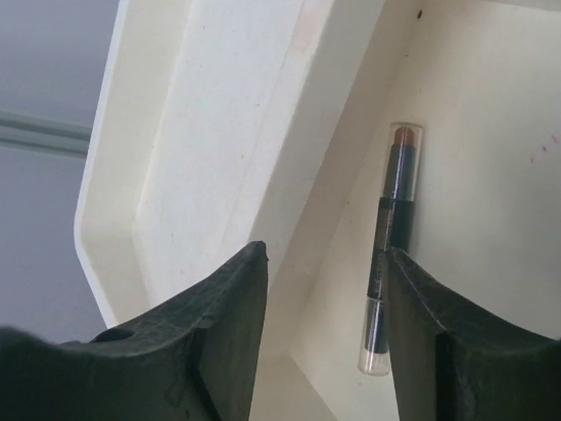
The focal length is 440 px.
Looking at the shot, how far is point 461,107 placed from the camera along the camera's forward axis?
0.626 feet

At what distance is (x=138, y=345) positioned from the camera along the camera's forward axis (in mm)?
68

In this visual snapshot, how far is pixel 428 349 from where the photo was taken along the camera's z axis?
0.244 ft

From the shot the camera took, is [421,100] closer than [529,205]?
No

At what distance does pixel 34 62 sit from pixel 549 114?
474 millimetres

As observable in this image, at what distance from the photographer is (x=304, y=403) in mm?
246

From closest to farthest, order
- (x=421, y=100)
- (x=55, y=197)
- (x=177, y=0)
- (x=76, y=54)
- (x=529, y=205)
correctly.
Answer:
(x=529, y=205), (x=421, y=100), (x=177, y=0), (x=76, y=54), (x=55, y=197)

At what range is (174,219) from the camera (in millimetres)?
270

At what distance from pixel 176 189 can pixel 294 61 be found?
146 mm

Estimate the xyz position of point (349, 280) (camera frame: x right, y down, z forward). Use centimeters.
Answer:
(3.9, 3.8, 24.0)

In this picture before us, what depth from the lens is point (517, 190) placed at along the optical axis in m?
0.166

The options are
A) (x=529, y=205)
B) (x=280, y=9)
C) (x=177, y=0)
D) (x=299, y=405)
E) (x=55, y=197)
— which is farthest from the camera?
(x=55, y=197)

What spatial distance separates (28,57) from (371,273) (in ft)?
1.365

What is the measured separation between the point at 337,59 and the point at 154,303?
0.201 m

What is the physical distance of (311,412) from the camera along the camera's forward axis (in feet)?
0.792

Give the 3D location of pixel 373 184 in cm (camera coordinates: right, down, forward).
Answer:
(5.0, -1.4, 23.0)

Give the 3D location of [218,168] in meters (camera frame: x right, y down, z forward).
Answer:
(-0.030, -0.021, 0.222)

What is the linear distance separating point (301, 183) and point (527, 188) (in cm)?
8.8

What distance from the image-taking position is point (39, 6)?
1.316 ft

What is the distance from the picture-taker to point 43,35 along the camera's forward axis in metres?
0.432

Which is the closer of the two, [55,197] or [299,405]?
[299,405]

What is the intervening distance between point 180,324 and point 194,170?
17.3cm
